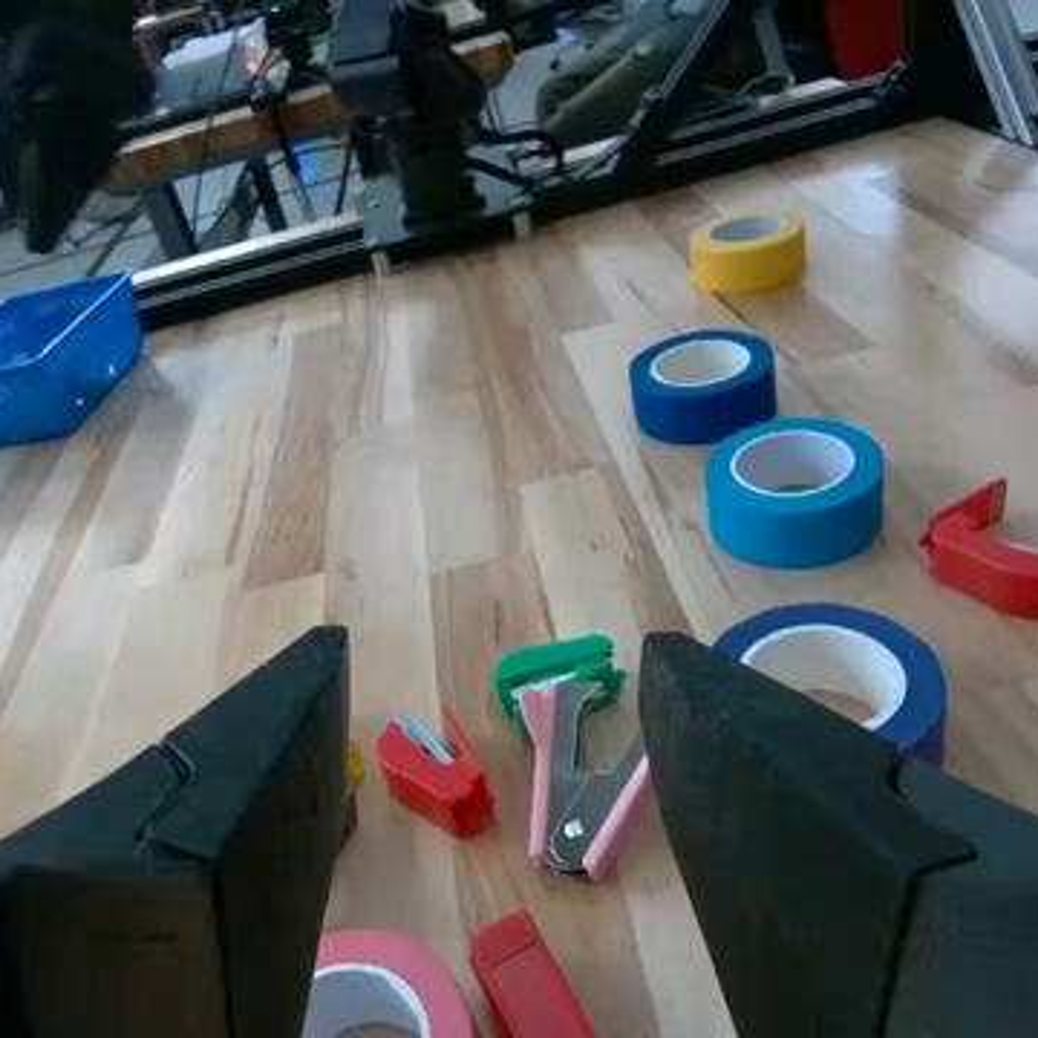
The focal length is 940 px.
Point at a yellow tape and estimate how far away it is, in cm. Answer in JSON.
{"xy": [745, 246], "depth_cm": 50.8}
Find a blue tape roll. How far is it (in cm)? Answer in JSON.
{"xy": [828, 647], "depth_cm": 26.6}
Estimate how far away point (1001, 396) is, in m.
0.38
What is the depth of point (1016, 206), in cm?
51.8
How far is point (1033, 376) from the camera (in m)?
0.38
